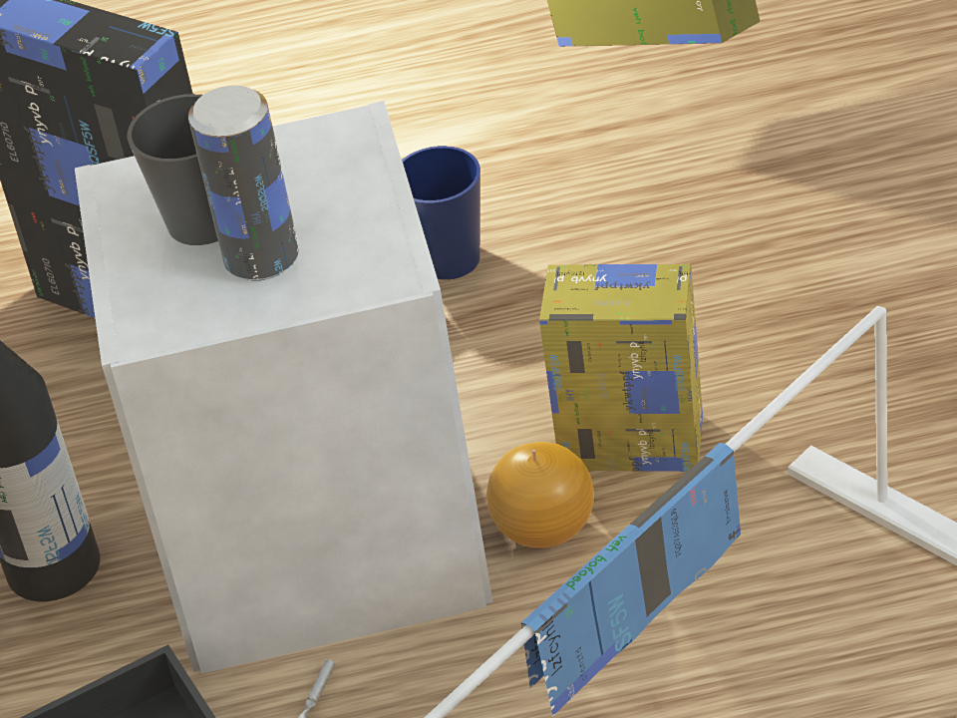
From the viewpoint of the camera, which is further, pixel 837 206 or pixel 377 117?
pixel 837 206

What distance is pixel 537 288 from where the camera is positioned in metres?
2.18

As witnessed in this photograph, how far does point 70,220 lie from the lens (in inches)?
84.08

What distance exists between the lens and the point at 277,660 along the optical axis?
1.90m

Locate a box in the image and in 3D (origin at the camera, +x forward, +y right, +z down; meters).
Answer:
[623, 365], at (1.925, 0.111, 0.005)

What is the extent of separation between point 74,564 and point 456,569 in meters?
0.31

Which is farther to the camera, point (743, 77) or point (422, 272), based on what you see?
point (743, 77)

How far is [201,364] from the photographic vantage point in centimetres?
170.0

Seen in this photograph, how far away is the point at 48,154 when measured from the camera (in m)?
2.09

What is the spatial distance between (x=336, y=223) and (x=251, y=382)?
0.436ft

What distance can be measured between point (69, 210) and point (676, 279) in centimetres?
54.2

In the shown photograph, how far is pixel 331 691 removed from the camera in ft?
6.15

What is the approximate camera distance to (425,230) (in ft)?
7.07

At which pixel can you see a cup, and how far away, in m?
(448, 206), 2.131 m

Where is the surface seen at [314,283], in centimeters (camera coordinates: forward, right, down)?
(172.4, -11.2, -5.2)

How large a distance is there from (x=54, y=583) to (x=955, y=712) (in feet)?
2.28

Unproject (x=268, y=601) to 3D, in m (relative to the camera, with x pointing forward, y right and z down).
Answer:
(1.866, -0.155, 0.180)

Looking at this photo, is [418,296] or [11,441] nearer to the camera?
[418,296]

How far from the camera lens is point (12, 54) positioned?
2024mm
